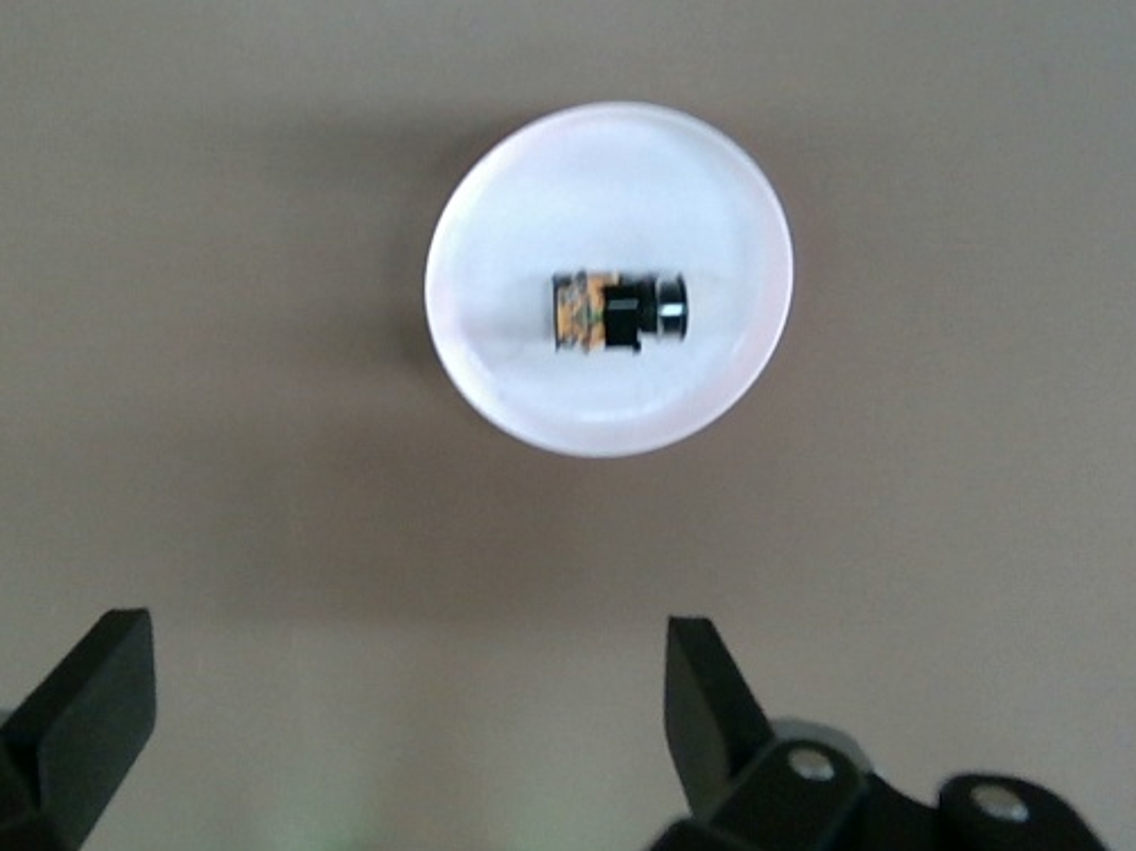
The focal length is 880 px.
1. Before I do anything, I need to know how wide the white plate at (613, 186) is.
18.4 cm
